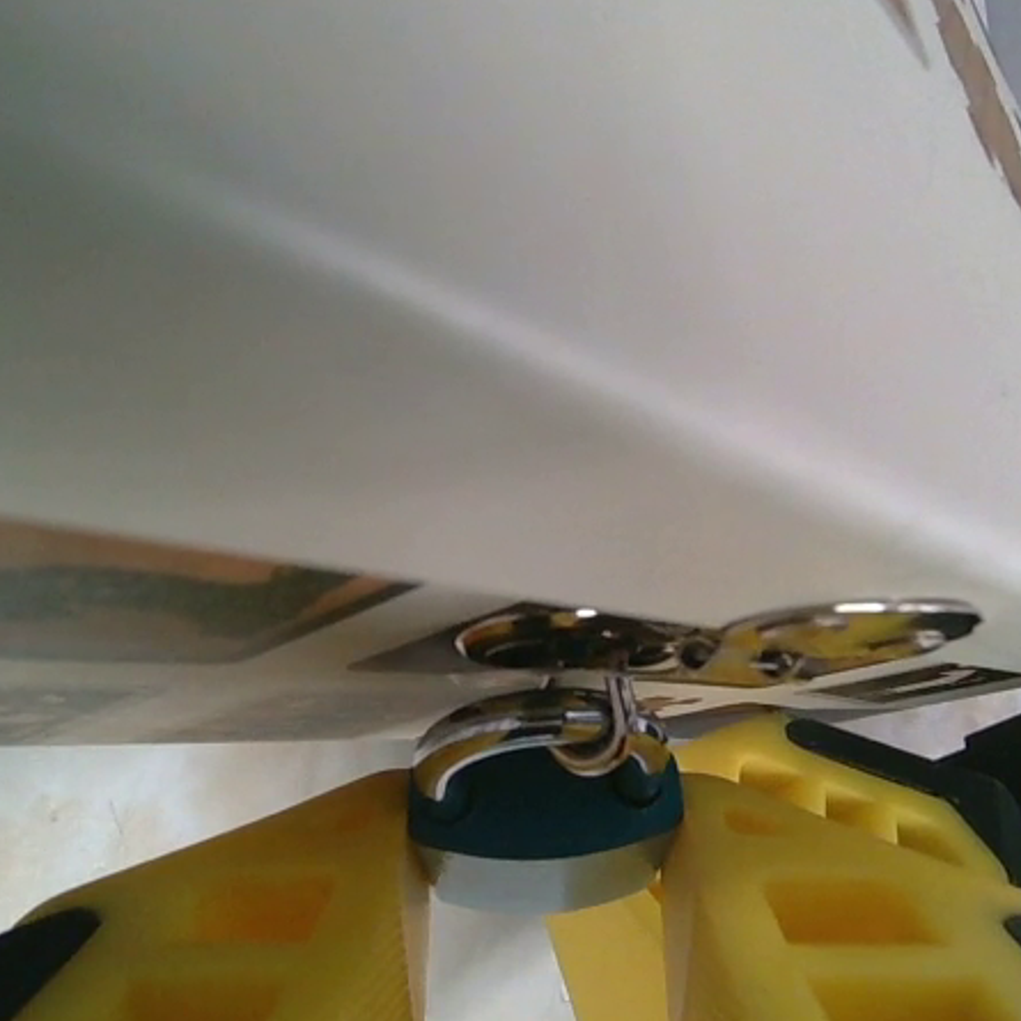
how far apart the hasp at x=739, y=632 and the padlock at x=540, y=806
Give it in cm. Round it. Around 2 centimeters.
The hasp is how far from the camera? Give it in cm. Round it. Around 8 centimeters.
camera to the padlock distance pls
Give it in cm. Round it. Around 8 centimeters.
